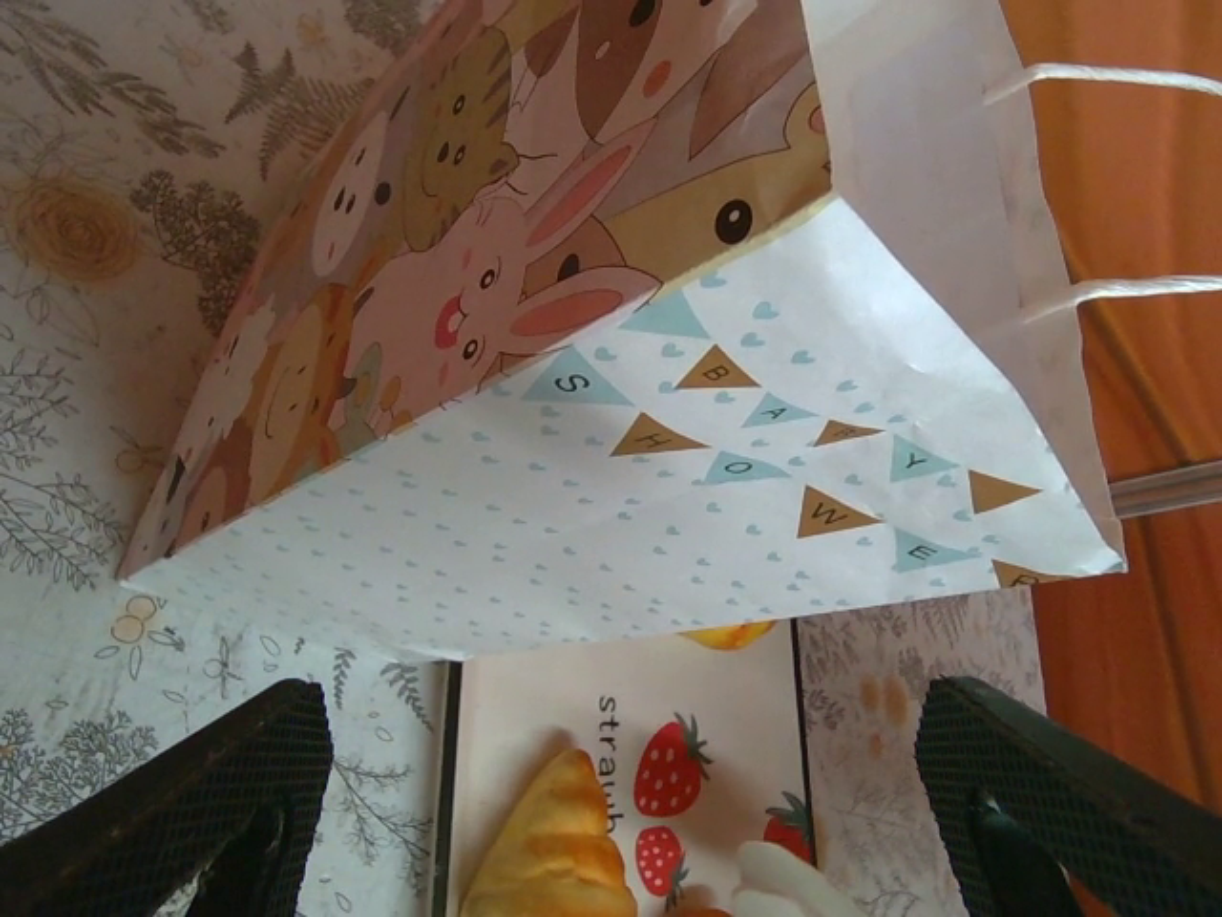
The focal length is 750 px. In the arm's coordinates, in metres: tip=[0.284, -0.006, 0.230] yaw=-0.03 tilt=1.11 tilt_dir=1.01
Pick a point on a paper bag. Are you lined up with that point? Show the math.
Paper bag: pixel (631, 478)
Spot straight below the gripper: (138, 758)
Gap right in the image: about 0.023 m
Gap up in the image: about 0.046 m
Image right, in the arm's axes = (cos(yaw), sin(yaw)) = (cos(-0.03), sin(-0.03)) = (1.000, -0.030)
Image up, in the arm's axes = (-sin(yaw), cos(yaw)) = (0.030, 1.000)
Move = gap right * image right + gap up * image up = 0.023 * (1.000, -0.030) + 0.046 * (0.030, 1.000) = (0.024, 0.045) m
Target = tip + move = (0.284, -0.006) + (0.024, 0.045) = (0.308, 0.039) m
Length of the move = sqrt(0.024^2 + 0.045^2) = 0.051 m
Lined up (within 0.02 m)? 0.051 >= 0.02, so no
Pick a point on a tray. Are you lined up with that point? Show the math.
Tray: pixel (518, 719)
Spot straight below the gripper: (138, 758)
Gap right in the image: about 0.151 m
Gap up in the image: about 0.022 m
Image right, in the arm's axes = (cos(yaw), sin(yaw)) = (cos(-0.03), sin(-0.03)) = (1.000, -0.030)
Image up, in the arm's axes = (-sin(yaw), cos(yaw)) = (0.030, 1.000)
Move = gap right * image right + gap up * image up = 0.151 * (1.000, -0.030) + 0.022 * (0.030, 1.000) = (0.152, 0.017) m
Target = tip + move = (0.284, -0.006) + (0.152, 0.017) = (0.436, 0.011) m
Length of the move = sqrt(0.152^2 + 0.017^2) = 0.153 m
Lined up (within 0.02 m)? 0.153 >= 0.02, so no
